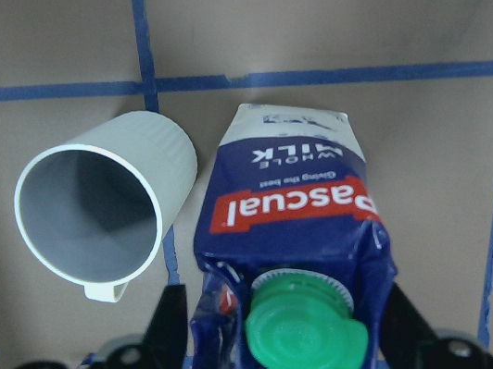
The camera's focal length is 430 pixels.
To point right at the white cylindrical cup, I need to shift 4.5 inches left and 0.3 inches up.
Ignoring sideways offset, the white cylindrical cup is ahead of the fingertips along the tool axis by 5.6 inches.
